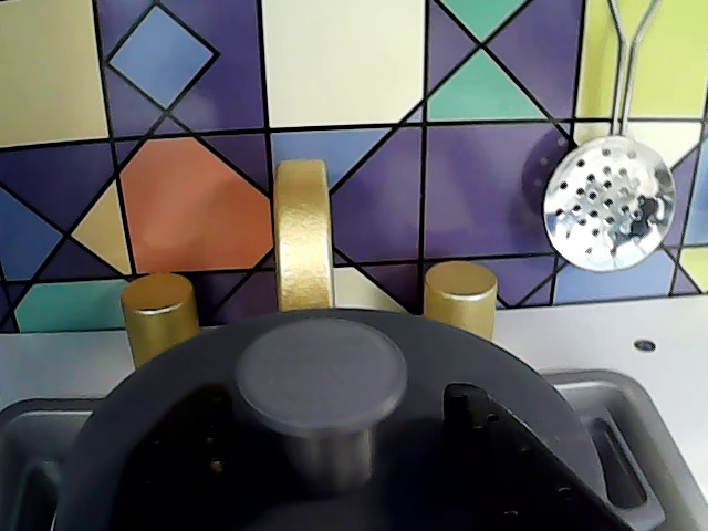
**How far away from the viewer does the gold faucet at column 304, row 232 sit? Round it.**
20 cm

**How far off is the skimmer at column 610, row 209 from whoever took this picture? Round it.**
27 cm

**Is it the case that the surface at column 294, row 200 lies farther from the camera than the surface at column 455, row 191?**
no

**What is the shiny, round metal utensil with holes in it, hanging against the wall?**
A skimmer

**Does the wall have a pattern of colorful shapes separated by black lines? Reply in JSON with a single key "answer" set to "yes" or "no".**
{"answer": "yes"}

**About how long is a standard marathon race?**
About 42.2 kilometers (26.2 miles)

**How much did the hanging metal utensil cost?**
I can't tell its price from the photo.

